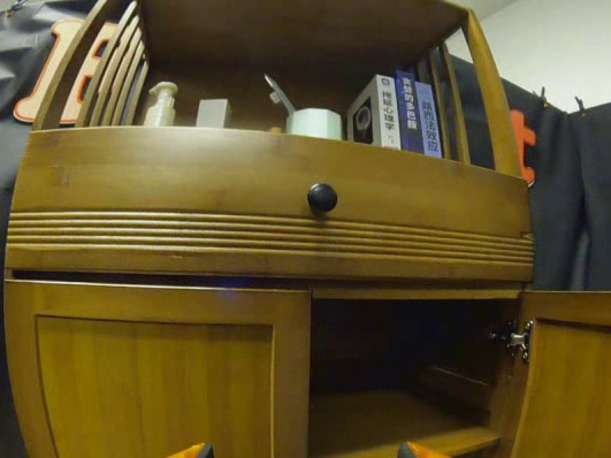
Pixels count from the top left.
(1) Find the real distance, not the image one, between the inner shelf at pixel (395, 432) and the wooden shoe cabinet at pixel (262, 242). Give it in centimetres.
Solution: 32.9cm
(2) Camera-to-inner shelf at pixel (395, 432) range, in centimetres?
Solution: 39.0cm
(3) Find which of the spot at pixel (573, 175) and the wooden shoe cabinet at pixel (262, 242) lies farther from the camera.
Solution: The spot at pixel (573, 175)
